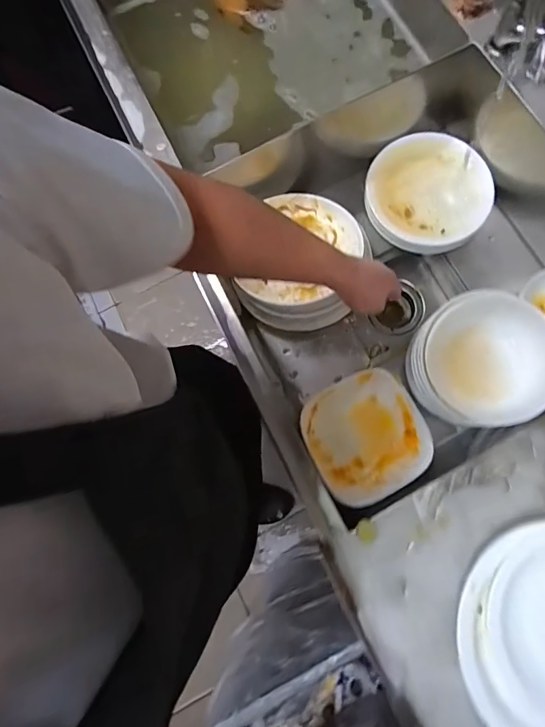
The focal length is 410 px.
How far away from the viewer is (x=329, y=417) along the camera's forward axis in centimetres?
59.7

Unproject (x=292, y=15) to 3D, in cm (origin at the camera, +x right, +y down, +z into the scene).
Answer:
(4.4, -71.4, 77.8)

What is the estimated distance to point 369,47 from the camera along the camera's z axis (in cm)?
73.3

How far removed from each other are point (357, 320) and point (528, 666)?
1.901 ft

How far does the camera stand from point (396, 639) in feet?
1.649

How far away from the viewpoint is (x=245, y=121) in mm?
762

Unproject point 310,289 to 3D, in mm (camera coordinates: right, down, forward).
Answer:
(69, -128, 677)

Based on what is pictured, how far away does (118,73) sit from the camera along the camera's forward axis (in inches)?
26.65

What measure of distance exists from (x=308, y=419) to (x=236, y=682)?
53.9cm

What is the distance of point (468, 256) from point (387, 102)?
0.328 m

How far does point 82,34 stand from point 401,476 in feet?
2.885

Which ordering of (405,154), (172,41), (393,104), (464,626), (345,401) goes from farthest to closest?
(172,41), (405,154), (393,104), (345,401), (464,626)

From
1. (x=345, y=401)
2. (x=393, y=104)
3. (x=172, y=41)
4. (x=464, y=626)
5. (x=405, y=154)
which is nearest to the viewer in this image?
(x=464, y=626)

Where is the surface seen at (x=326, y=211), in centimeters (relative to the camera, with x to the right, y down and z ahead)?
(10.3, -27.8, 71.5)

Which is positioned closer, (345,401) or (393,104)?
(345,401)

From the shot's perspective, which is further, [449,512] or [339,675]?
[339,675]

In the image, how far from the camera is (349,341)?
0.779 meters

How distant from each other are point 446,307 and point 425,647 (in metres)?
0.416

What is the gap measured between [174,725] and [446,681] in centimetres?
116.8

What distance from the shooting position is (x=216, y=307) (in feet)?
1.909

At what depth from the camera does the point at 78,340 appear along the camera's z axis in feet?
0.675

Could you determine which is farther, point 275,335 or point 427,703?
point 275,335

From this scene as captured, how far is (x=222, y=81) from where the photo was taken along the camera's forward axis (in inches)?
31.39
